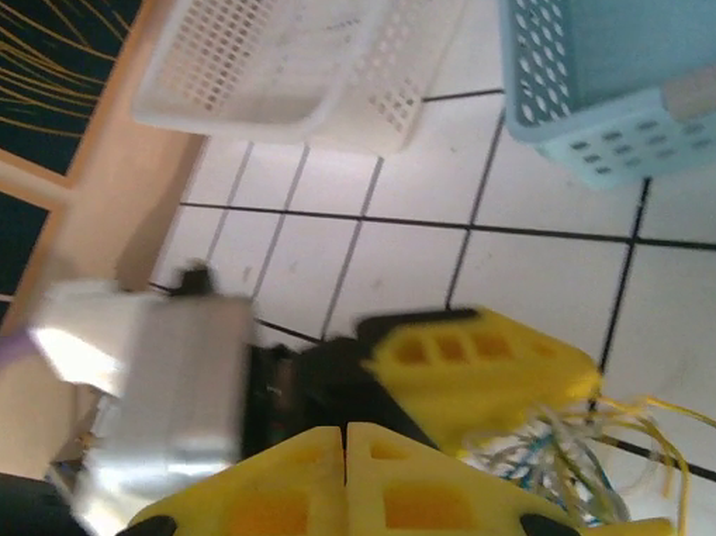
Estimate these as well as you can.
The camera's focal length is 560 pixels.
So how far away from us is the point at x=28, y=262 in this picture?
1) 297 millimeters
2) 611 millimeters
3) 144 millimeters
2
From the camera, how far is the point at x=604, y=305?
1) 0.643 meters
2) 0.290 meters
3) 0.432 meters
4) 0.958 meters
2
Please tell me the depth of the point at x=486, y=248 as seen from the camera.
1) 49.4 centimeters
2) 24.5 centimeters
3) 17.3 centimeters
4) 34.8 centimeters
4
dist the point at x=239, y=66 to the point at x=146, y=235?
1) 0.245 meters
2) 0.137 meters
1
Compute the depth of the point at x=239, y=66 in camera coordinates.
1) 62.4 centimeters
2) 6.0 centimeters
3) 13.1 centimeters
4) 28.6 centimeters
1
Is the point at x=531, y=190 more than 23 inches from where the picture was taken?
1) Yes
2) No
2
